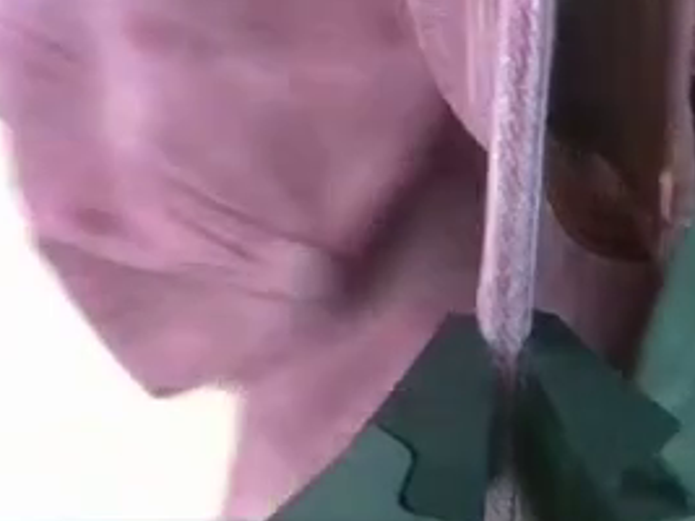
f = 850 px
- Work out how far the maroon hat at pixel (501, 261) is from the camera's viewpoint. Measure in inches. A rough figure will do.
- Around 4 inches.
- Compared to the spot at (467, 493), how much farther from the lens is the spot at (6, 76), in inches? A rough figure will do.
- 7 inches farther.
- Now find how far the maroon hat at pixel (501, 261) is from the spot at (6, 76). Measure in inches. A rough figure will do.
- Close to 8 inches.
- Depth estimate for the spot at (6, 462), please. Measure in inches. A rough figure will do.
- Maybe 15 inches.
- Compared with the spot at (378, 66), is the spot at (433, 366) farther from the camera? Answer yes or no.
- no
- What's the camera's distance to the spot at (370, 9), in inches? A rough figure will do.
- The camera is 9 inches from the spot at (370, 9).
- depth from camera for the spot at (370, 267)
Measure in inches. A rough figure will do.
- The depth is 9 inches.
